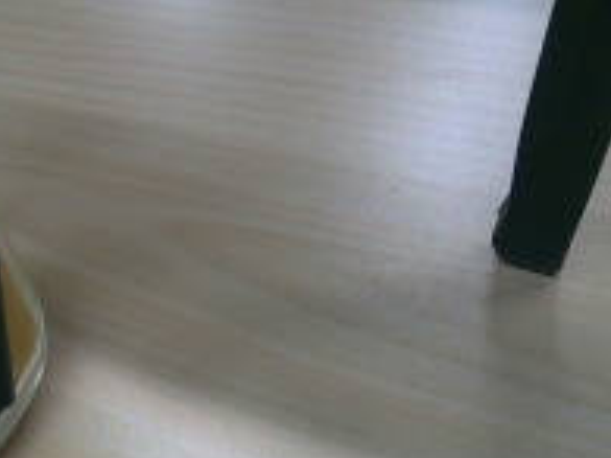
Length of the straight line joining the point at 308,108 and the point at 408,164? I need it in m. 0.053
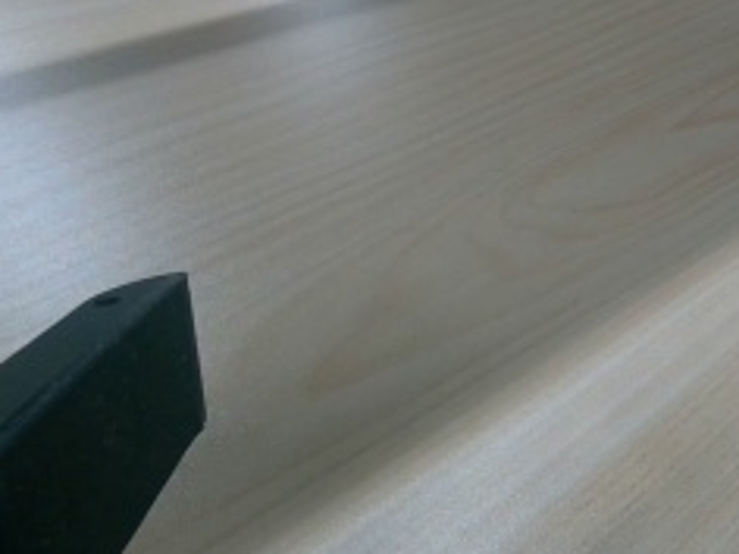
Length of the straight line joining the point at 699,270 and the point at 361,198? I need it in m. 0.102
